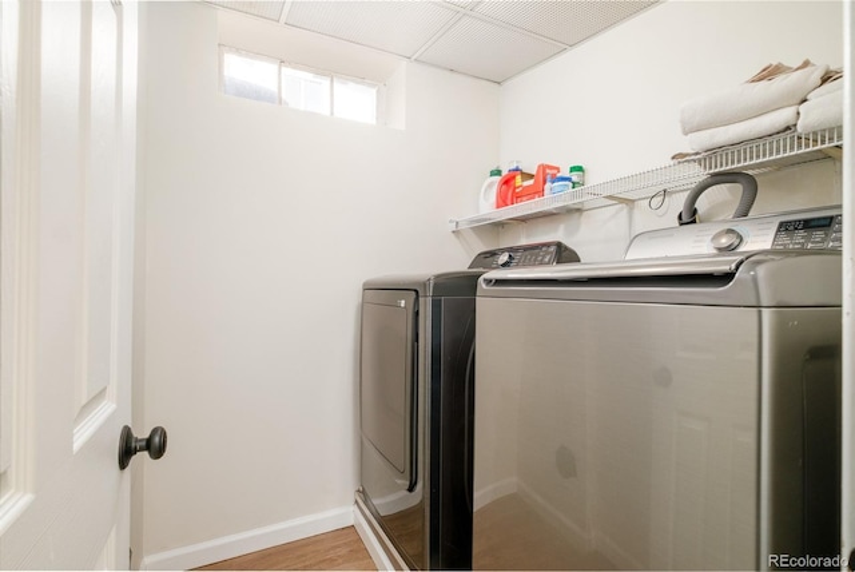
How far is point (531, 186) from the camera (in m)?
2.11
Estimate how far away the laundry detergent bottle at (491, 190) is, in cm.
232.2
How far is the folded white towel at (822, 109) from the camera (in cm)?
93.2
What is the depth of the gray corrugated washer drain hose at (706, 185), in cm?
130.6
